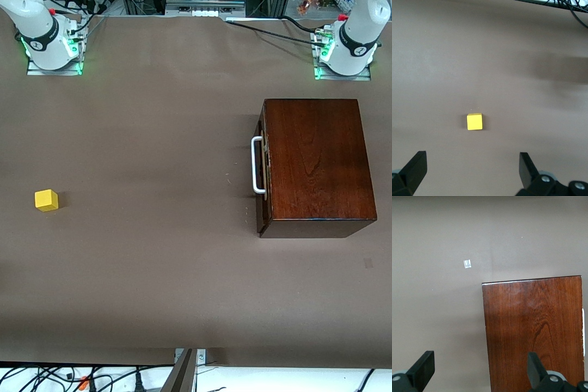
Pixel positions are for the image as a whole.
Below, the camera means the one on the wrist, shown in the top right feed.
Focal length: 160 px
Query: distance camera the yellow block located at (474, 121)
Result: About 52.6 cm from the camera.
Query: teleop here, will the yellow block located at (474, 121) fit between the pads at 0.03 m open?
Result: no
